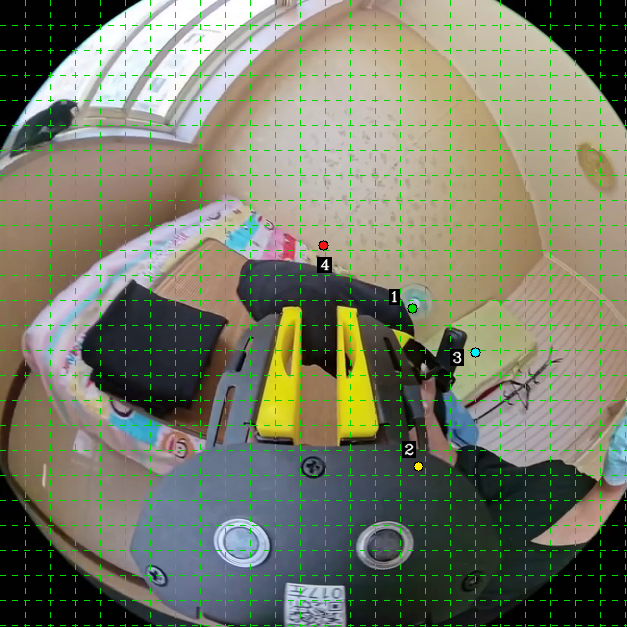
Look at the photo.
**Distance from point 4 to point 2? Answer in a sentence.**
I get 1.82 metres.

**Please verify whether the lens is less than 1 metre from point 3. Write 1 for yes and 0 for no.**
0

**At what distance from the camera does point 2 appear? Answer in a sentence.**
I'd say 0.04 metres.

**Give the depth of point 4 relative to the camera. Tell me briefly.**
About 1.74 metres from the camera.

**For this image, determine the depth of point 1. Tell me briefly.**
Approximately 1.83 metres.

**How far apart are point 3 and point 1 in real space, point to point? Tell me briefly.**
approx 1.27 metres

